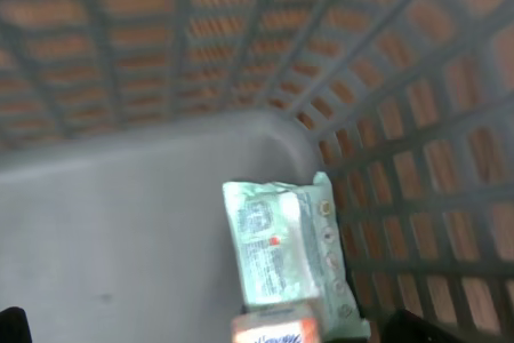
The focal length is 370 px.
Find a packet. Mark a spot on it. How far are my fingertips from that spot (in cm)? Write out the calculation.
Where the fingertips would meet: at (200, 330), depth: about 9.5 cm
Packet: at (281, 214), depth: about 25.7 cm
Forward = object depth - fingertip depth = 25.7 - 9.5 = 16.2 cm
Right of the fingertips: about 5.5 cm
Down from the fingertips: about -2.3 cm
Distance = sqrt(forward^2 + right^2 + down^2) = sqrt(16.2^2 + 5.5^2 + (-2.3)^2) = 17.3 cm
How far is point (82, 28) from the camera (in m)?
0.154
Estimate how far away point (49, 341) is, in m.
0.250
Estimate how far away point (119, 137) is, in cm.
26.7
